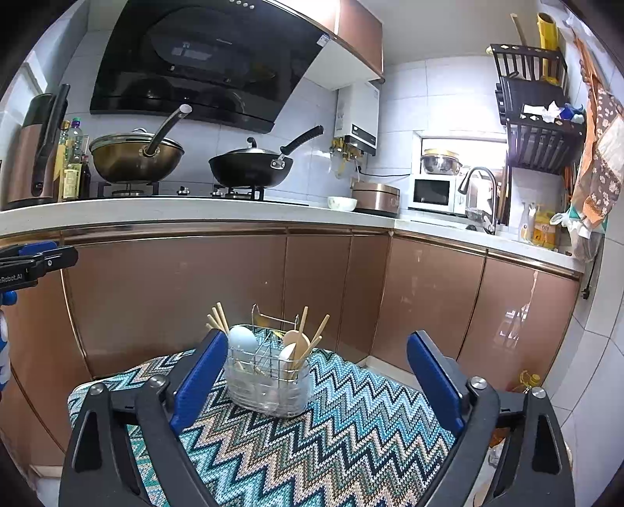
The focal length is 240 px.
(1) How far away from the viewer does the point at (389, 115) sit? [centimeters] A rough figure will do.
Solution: 153cm or so.
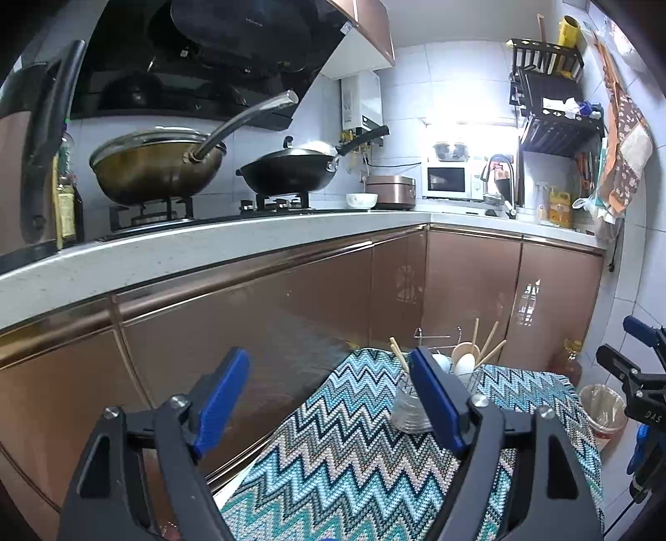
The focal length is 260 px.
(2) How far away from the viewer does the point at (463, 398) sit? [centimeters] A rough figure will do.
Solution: 8cm or so.
